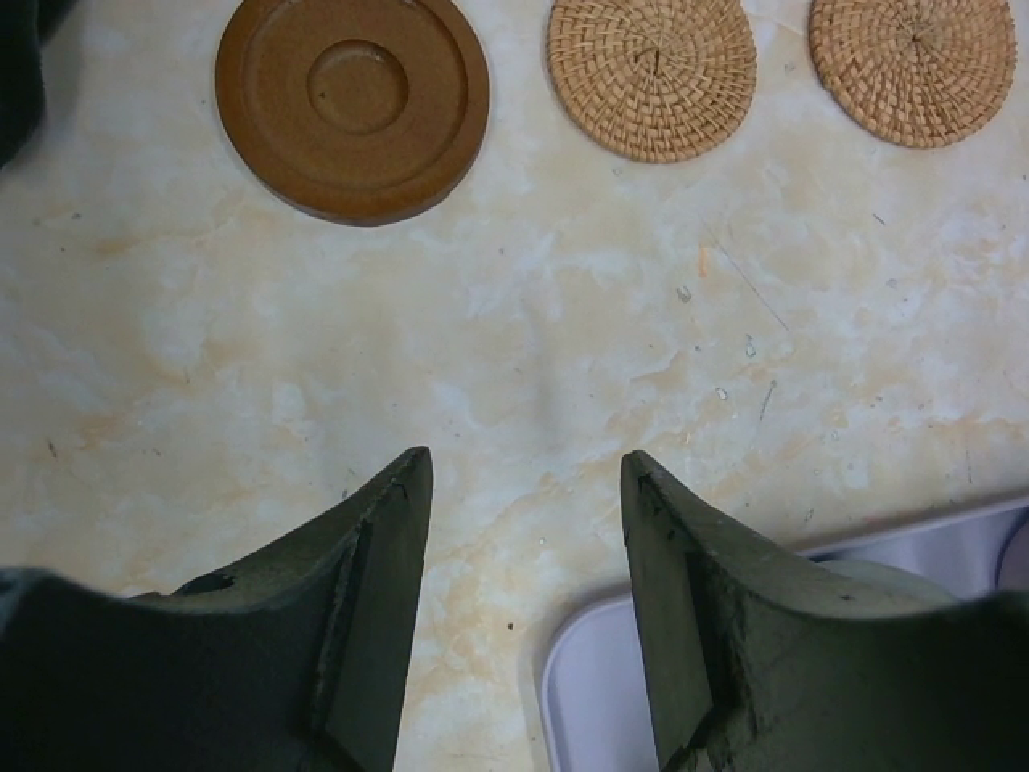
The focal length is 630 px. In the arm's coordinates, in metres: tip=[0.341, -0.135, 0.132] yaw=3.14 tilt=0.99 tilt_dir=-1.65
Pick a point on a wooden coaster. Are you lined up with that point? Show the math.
Wooden coaster: pixel (356, 100)
Where the gripper would land, going straight down: (497, 465)
Gap right in the image ≈ -0.060 m
Gap up in the image ≈ 0.151 m
Image right, in the arm's axes = (cos(yaw), sin(yaw)) = (cos(3.14), sin(3.14)) = (-1.000, 0.002)
Image up, in the arm's axes = (-sin(yaw), cos(yaw)) = (-0.002, -1.000)
Move = gap right × image right + gap up × image up = -0.060 × (-1.000, 0.002) + 0.151 × (-0.002, -1.000) = (0.060, -0.151) m
Target = tip + move = (0.341, -0.135) + (0.060, -0.151) = (0.401, -0.286) m
Length of the move = √(0.060² + (-0.151)²) = 0.162 m
Lined up (within 0.02 m)? 0.162 ≥ 0.02, so no
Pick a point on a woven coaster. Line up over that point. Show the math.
Woven coaster: pixel (655, 76)
Where the gripper would land, going straight down: (497, 465)
Gap right in the image ≈ 0.069 m
Gap up in the image ≈ 0.171 m
Image right, in the arm's axes = (cos(yaw), sin(yaw)) = (cos(3.14), sin(3.14)) = (-1.000, 0.002)
Image up, in the arm's axes = (-sin(yaw), cos(yaw)) = (-0.002, -1.000)
Move = gap right × image right + gap up × image up = 0.069 × (-1.000, 0.002) + 0.171 × (-0.002, -1.000) = (-0.069, -0.171) m
Target = tip + move = (0.341, -0.135) + (-0.069, -0.171) = (0.272, -0.306) m
Length of the move = √((-0.069)² + (-0.171)²) = 0.184 m
Lined up to begin with (within 0.02 m)? 0.184 ≥ 0.02, so no
